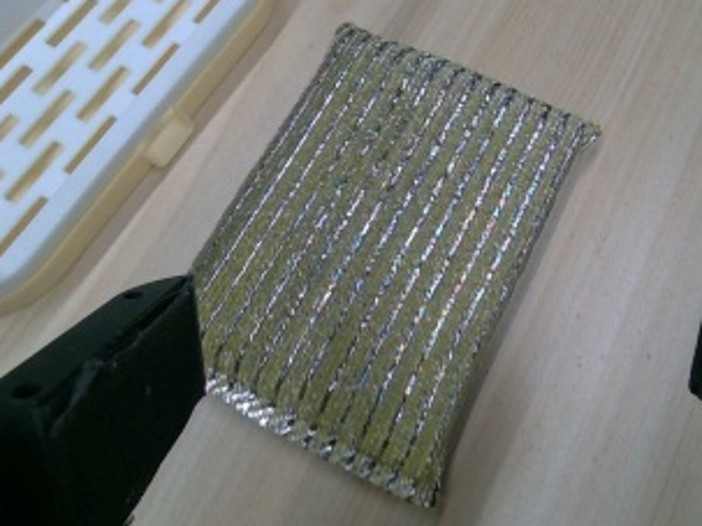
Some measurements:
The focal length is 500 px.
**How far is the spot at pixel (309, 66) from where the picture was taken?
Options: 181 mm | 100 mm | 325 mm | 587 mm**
181 mm

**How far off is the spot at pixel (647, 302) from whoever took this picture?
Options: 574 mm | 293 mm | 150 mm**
150 mm

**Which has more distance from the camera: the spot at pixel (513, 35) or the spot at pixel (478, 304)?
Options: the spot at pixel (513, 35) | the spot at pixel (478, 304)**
the spot at pixel (513, 35)

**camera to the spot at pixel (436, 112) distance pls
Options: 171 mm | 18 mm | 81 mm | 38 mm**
171 mm

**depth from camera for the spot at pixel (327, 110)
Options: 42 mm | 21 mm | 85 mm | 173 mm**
173 mm

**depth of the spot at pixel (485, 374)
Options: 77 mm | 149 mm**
149 mm

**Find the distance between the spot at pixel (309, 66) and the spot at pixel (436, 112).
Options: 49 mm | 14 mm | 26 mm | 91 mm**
49 mm

